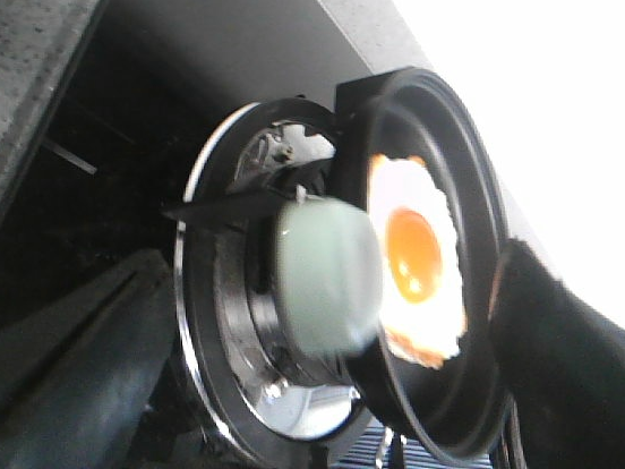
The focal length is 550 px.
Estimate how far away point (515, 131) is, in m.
0.610
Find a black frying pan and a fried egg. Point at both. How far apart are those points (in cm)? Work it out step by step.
Black frying pan: at (405, 112), depth: about 27.7 cm
Fried egg: at (422, 316), depth: about 26.2 cm
Offset across the image: about 9.8 cm
Depth offset = 27.7 - 26.2 = 1.5 cm
Distance = sqrt(offset across the image^2 + depth offset^2) = sqrt(9.8^2 + 1.5^2) = 9.9 cm
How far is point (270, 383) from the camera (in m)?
0.249
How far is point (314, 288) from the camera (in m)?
0.151
